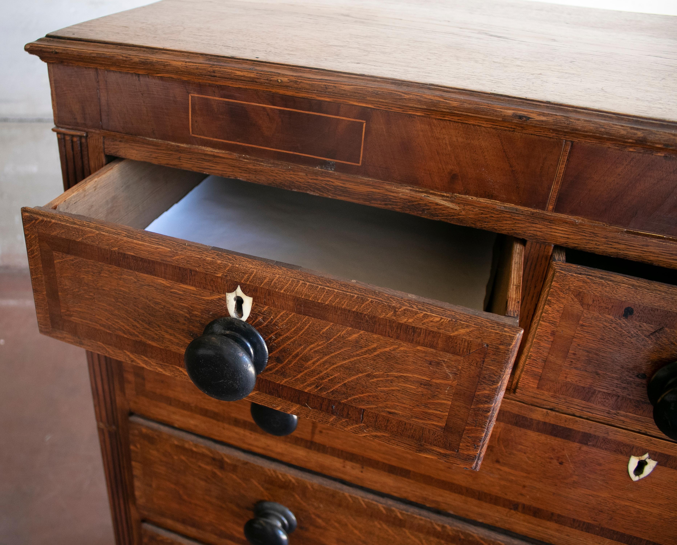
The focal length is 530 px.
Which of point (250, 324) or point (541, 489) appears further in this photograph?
point (541, 489)

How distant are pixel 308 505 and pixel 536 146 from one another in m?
0.42

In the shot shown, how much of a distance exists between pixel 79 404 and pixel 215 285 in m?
0.99

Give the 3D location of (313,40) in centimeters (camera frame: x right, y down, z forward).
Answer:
(-2, -20, 47)

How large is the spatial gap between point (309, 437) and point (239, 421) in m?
0.08

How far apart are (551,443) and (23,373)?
1.19m

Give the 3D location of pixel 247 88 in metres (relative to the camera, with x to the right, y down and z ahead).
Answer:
(-0.07, -0.14, 0.39)

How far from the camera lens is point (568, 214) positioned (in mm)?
375

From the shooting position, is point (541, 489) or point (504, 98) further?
point (541, 489)

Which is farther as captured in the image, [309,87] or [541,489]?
[541,489]

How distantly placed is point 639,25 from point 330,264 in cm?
46

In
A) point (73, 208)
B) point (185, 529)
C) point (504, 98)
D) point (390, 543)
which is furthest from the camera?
point (185, 529)

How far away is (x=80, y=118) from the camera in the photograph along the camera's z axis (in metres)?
0.46

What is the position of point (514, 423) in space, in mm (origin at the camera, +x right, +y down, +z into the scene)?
(150, 129, 457)

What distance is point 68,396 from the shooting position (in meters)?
1.19

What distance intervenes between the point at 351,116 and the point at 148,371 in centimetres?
34

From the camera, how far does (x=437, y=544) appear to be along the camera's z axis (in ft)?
1.73

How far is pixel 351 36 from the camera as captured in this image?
49 cm

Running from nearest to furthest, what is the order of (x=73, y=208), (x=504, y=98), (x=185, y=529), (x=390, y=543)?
(x=504, y=98) → (x=73, y=208) → (x=390, y=543) → (x=185, y=529)

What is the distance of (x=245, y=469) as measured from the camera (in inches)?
22.3

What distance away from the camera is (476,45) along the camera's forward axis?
480 millimetres

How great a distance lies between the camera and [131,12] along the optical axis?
53 centimetres

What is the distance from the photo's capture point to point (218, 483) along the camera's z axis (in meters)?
0.58
